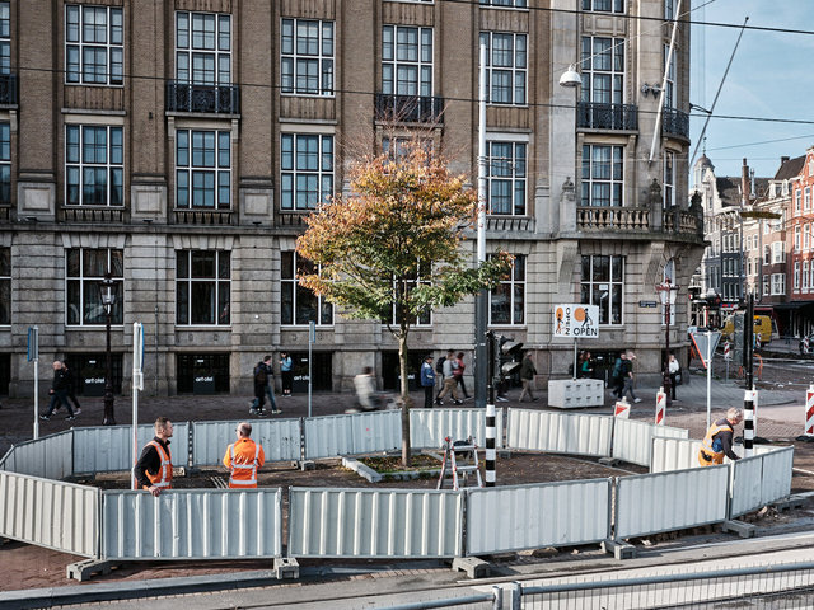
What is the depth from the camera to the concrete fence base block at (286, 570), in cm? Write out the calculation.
Edges: (273, 568), (299, 568)
Actual size parallel to the image plane ~ 31.7 cm
Apparent size = 299 - 273 = 26 px
Focal length ~ 770 px
Distance from the camera = focal length * actual size / apparent size = 770 * 31.7 / 26 = 938.8 cm
